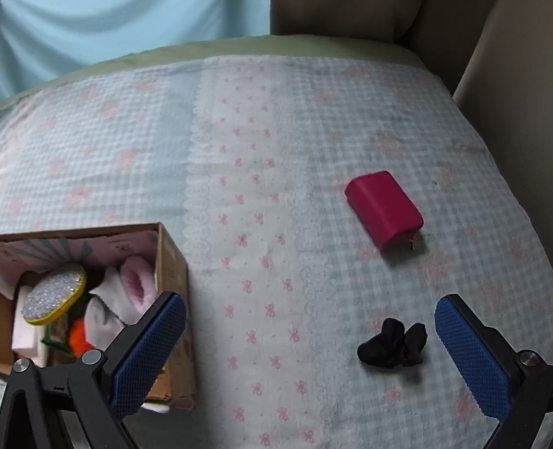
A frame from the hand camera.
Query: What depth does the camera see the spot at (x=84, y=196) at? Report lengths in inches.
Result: Roughly 16.1 inches
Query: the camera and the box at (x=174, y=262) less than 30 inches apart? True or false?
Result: True
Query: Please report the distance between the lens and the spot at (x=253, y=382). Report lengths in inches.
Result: Roughly 11.7 inches
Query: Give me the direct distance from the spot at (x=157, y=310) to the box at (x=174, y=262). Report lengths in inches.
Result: Roughly 8.3 inches
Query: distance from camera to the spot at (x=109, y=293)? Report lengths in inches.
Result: Roughly 11.3 inches
